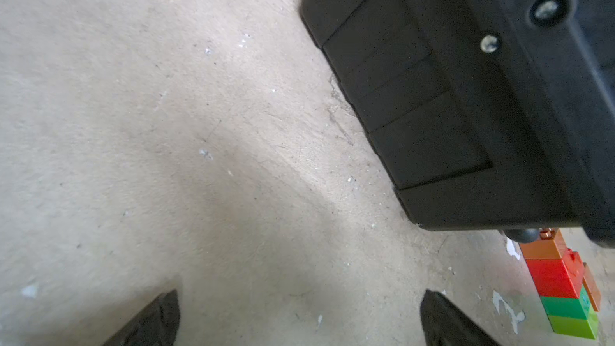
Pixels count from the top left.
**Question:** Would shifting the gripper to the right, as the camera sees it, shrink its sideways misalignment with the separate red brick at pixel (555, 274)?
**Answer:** yes

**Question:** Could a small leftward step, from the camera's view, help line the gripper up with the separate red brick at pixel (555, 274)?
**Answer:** no

